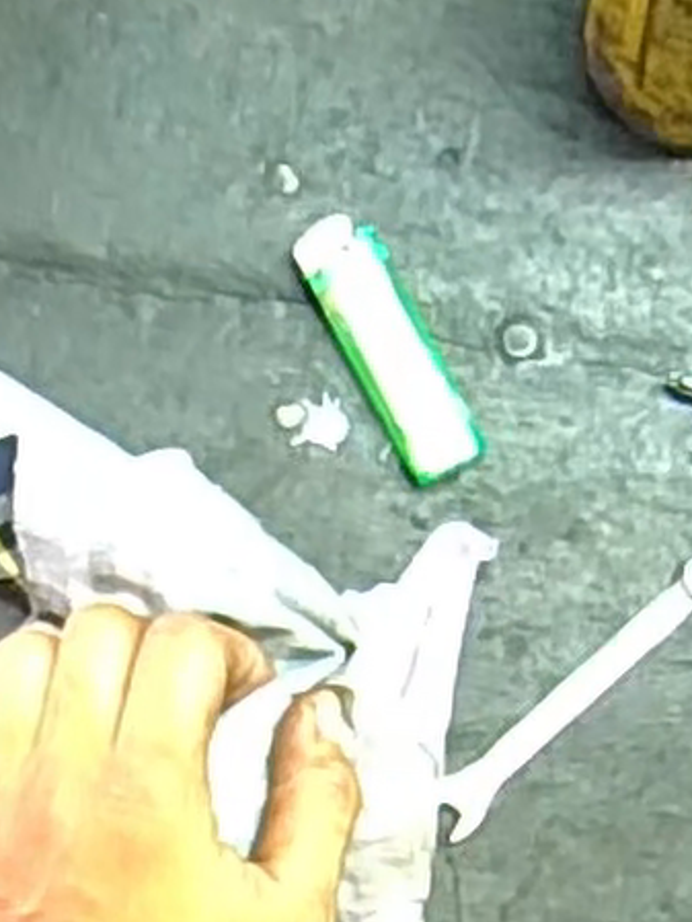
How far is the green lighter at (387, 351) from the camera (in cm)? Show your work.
Endpoints: (316, 220), (456, 477)
Real size ≈ 8.4 cm
Size in the image = √((456 − 316)² + (477 − 220)²) = 293 px
Focal length ≈ 1500 px
Depth = focal length × real size / size in the image = 1500 × 8.4 / 293 = 43.0 cm
